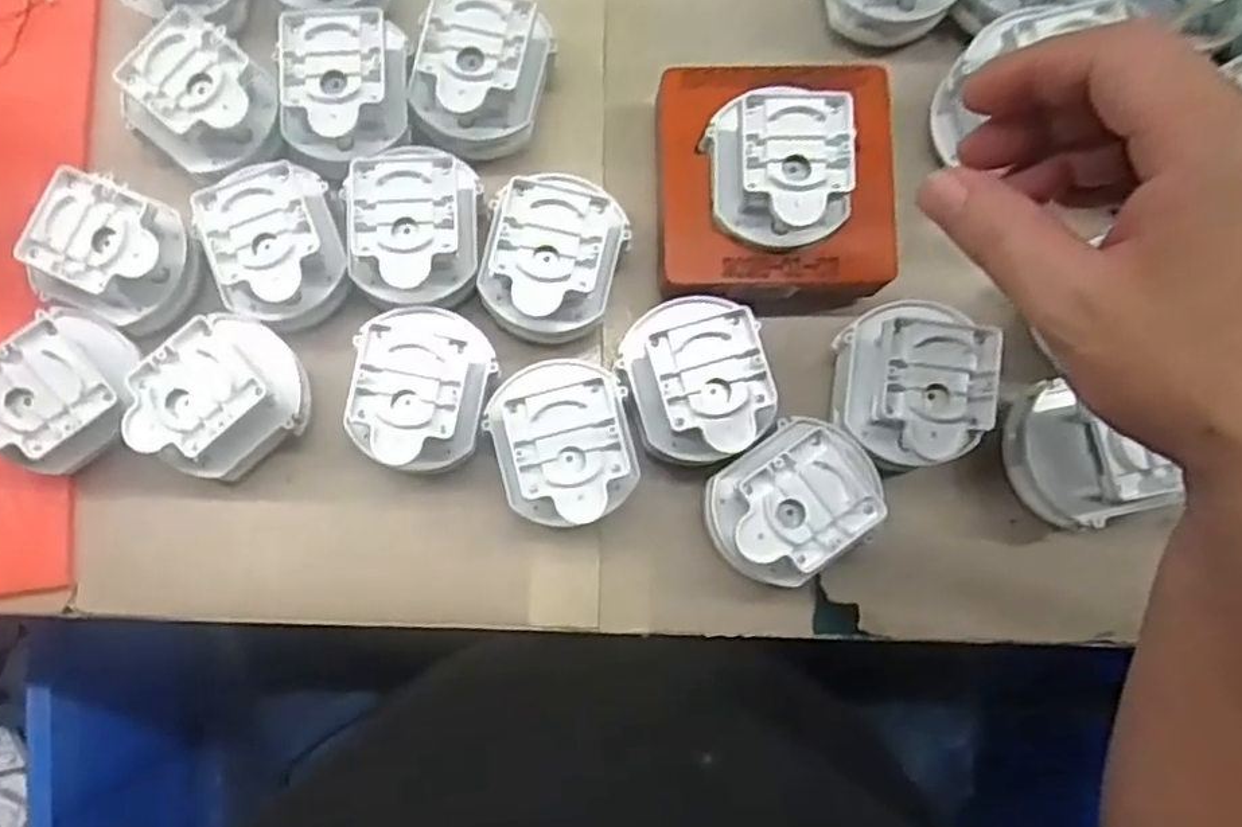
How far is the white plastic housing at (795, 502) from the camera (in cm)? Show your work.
Edges: (723, 558), (862, 448)
Real size ≈ 7.5 cm
Size in the image = √((862 − 723)² + (558 − 448)²) = 177 px
Focal length ≈ 820 px
Depth = focal length × real size ÷ size in the image = 820 × 7.5 ÷ 177 = 34.7 cm
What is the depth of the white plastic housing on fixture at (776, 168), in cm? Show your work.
Edges: (776, 86), (776, 250)
Real size ≈ 6.8 cm
Size in the image = 250 − 86 = 164 px
Depth = focal length × real size ÷ size in the image = 820 × 6.8 ÷ 164 = 34.0 cm
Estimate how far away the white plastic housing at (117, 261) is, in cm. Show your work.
Edges: (28, 219), (195, 293)
Real size ≈ 8.0 cm
Size in the image = √((195 − 28)² + (293 − 219)²) = 183 px
Depth = focal length × real size ÷ size in the image = 820 × 8.0 ÷ 183 = 35.8 cm
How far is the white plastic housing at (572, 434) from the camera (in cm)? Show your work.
Edges: (562, 359), (562, 528)
Real size ≈ 7.2 cm
Size in the image = 528 − 359 = 169 px
Depth = focal length × real size ÷ size in the image = 820 × 7.2 ÷ 169 = 34.9 cm
